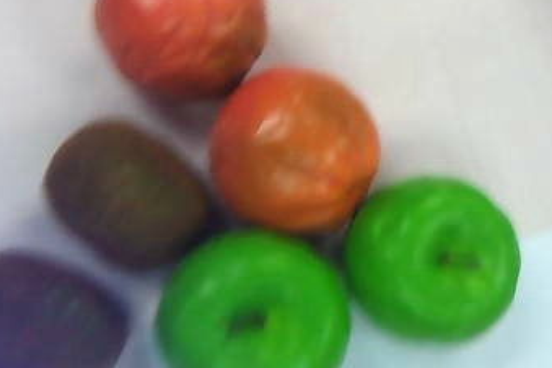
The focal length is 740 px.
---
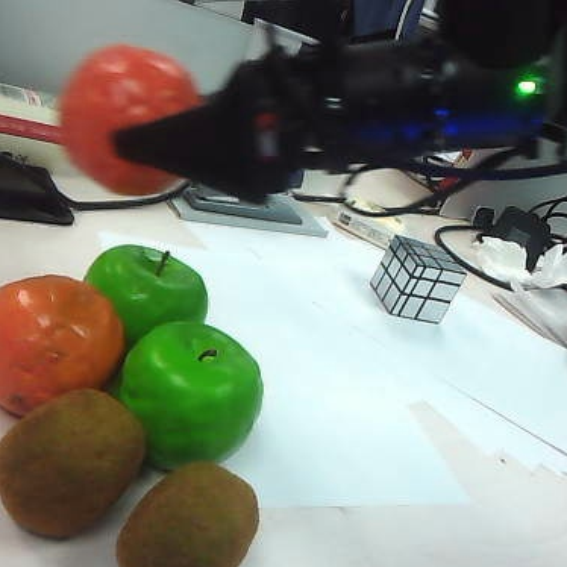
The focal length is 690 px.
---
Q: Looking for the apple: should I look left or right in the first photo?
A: right
